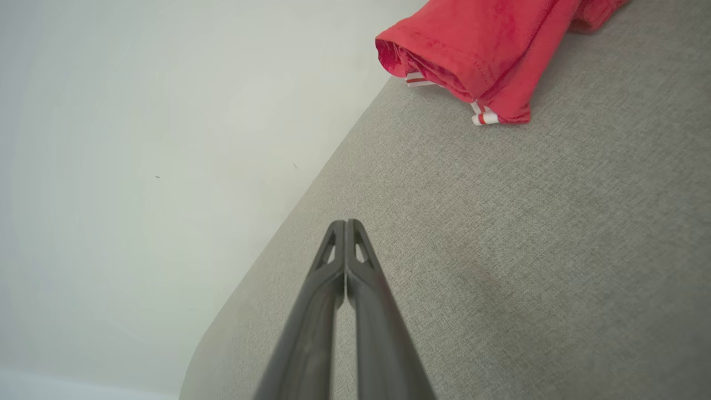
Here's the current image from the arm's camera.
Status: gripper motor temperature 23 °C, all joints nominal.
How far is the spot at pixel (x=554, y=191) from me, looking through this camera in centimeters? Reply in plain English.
The camera is 16.1 cm from the spot at pixel (x=554, y=191).
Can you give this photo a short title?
Red cloth on a grey surface
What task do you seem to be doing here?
Possibly picking up or folding fabric
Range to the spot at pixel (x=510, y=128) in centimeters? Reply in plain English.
Roughly 20.6 cm from the viewpoint.
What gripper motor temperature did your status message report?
The gripper motor temperature was reported as 23 °C.
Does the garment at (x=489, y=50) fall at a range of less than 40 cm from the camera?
Yep.
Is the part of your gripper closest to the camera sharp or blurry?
Blurry
